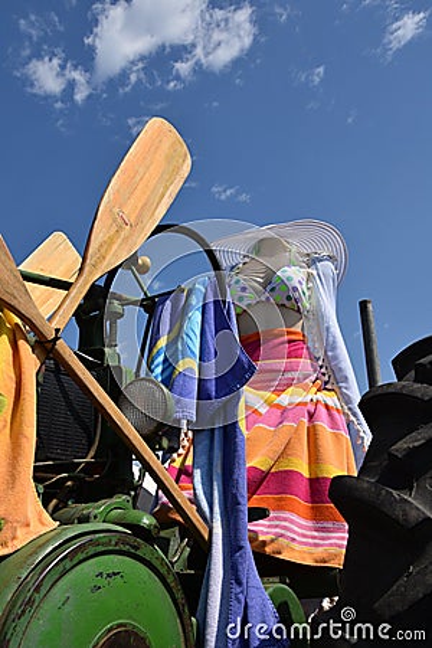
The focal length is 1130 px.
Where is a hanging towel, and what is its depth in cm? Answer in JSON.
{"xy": [337, 353], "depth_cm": 382.5}
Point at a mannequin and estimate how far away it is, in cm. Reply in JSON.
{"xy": [288, 412], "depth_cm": 361.6}
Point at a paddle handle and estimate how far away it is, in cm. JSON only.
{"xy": [131, 439], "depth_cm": 287.1}
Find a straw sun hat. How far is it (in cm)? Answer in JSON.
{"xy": [290, 235], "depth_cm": 448.4}
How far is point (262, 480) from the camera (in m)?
3.460
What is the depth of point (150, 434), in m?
3.070
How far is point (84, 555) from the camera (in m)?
2.560
